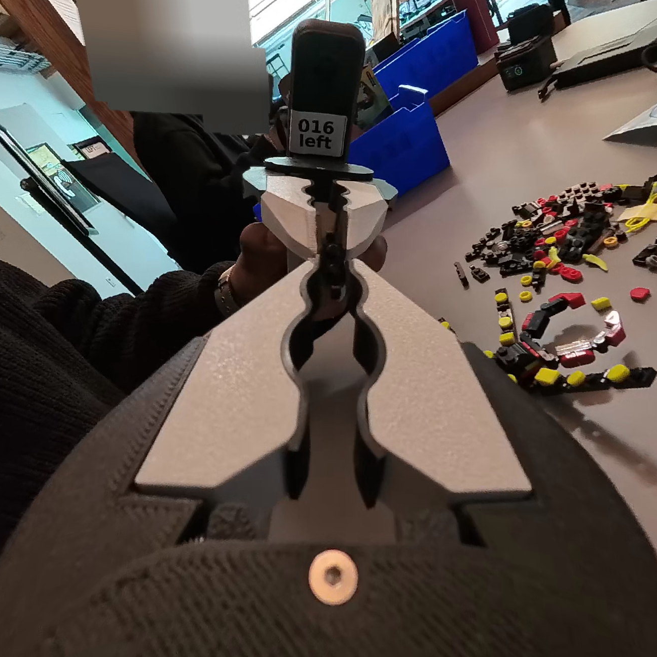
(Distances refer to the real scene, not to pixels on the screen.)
Q: What is the Euclidean distance between the spot at pixel x=60, y=273 and the spot at pixel x=522, y=211? A rough figure will do. Tell me briefly.
A: Best guess: 445 centimetres.
Q: What is the distance between the camera and the spot at pixel x=522, y=211? A rough figure will do. Tell me briefly.
A: I'd estimate 35 centimetres.
Q: Measure how far the spot at pixel x=578, y=389 and the spot at pixel x=531, y=586 are from each other. A rough figure will do. Tell me briefly.
A: 17 centimetres or so.
Q: At what distance from the camera does the spot at pixel x=7, y=423 appear? A rough figure will do. Tell me briefly.
A: 25 centimetres from the camera.
Q: Of the spot at pixel x=60, y=273 and the spot at pixel x=531, y=586, which is a longer way from the camera? Tell me briefly.
A: It would be the spot at pixel x=60, y=273.
Q: distance between the spot at pixel x=148, y=256 and the spot at pixel x=28, y=339? A rough figure will do. Tell me briefly.
A: Roughly 511 centimetres in a straight line.
